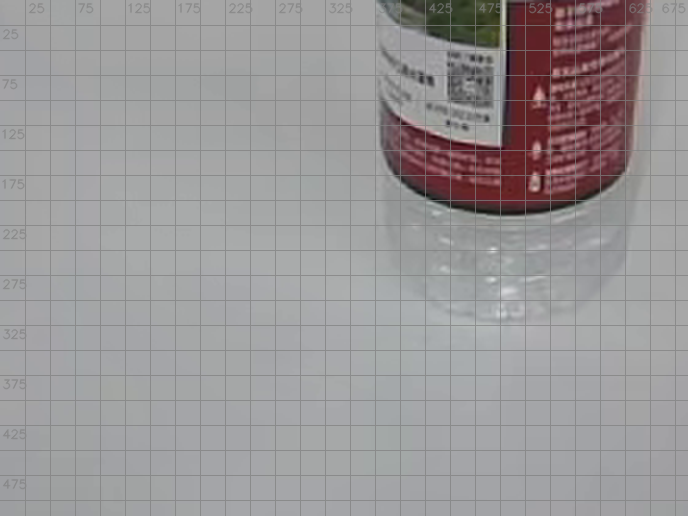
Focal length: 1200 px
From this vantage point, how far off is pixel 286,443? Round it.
Roughly 11 inches from the viewpoint.
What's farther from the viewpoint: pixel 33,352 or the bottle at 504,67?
Pixel 33,352, it's more distant.
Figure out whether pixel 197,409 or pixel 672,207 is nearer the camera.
Should be pixel 197,409.
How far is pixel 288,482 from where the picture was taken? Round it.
That's 10 inches.
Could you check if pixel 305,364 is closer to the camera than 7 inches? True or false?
false
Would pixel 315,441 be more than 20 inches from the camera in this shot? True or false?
false
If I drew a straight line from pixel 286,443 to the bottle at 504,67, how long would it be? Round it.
I get 4 inches.
